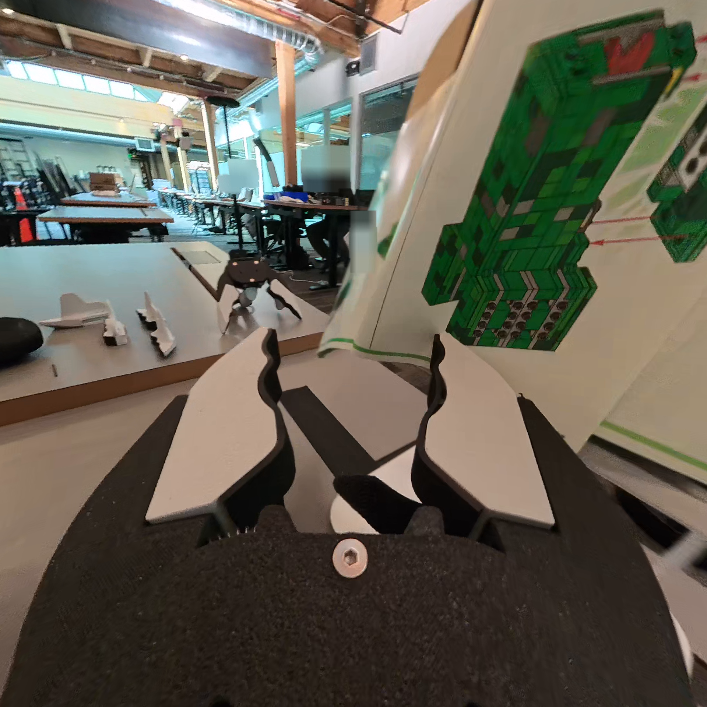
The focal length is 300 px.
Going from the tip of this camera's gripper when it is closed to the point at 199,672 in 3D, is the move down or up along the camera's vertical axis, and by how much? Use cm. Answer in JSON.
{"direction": "down", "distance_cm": 5.1}

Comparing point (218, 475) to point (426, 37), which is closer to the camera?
point (218, 475)

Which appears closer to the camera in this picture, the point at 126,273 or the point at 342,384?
the point at 342,384

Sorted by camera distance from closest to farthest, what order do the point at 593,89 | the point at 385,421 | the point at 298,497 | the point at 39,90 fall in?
the point at 593,89 < the point at 298,497 < the point at 385,421 < the point at 39,90

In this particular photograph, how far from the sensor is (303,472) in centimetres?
30.7

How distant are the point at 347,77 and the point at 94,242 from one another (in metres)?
4.990

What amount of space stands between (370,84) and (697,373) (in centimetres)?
614.1

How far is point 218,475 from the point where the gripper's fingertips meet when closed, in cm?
9.1

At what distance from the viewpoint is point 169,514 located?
0.194ft

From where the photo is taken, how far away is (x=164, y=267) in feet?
3.064

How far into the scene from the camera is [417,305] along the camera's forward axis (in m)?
0.150

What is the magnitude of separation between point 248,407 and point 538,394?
0.111m

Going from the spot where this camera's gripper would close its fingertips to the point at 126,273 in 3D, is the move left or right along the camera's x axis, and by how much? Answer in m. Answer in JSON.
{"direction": "left", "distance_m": 0.647}

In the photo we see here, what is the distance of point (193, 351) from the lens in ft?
1.505

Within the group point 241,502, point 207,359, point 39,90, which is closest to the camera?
point 241,502

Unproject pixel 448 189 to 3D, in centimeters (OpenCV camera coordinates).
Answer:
(4.5, -7.9, 14.2)

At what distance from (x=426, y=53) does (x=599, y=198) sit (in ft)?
17.361

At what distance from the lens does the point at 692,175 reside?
98 millimetres

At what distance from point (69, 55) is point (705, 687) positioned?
844.5 cm

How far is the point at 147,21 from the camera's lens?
3420mm

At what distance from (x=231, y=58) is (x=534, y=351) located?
18.887 feet

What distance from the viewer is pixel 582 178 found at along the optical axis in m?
0.114

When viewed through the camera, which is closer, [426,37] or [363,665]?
[363,665]

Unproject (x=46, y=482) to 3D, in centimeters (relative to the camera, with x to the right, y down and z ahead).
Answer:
(-29.0, 12.2, 28.1)

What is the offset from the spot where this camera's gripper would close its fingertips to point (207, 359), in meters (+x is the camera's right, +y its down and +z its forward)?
(-0.220, 0.018, 0.304)

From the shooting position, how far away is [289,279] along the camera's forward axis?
11.751ft

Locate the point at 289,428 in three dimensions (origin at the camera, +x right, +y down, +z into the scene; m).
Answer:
(-0.078, 0.092, 0.363)
